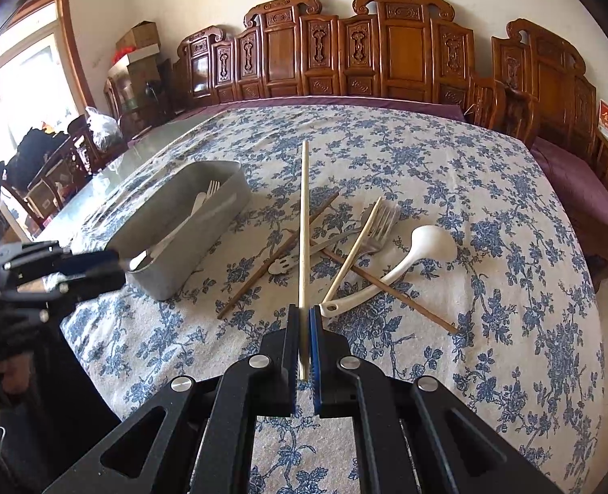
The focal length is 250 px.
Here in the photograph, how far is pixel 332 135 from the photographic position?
0.474m

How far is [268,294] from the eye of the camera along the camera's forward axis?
0.775 feet

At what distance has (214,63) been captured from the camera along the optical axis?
1318 millimetres

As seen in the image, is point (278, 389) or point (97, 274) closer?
point (278, 389)

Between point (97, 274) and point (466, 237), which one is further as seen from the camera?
point (466, 237)

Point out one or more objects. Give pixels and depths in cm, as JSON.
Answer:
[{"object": "metal fork", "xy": [380, 226], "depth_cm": 26.0}, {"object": "blue floral tablecloth", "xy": [487, 262], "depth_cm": 21.8}, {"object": "white ladle", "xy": [402, 262], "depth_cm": 22.6}]

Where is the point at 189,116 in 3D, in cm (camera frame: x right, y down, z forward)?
(-77.3, -88.6, 139.1)

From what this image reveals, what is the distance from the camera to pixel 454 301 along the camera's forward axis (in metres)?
0.198

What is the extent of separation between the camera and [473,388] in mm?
141

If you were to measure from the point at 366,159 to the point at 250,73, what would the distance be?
1374mm

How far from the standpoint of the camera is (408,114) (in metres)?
0.539

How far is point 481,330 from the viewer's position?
0.565 feet

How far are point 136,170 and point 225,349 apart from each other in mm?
617

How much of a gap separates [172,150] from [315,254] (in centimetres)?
57.9

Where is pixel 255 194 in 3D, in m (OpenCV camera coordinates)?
(-0.071, -0.078, 0.356)

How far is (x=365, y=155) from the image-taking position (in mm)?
397

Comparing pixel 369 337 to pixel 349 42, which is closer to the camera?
pixel 369 337

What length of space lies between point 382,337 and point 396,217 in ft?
0.451
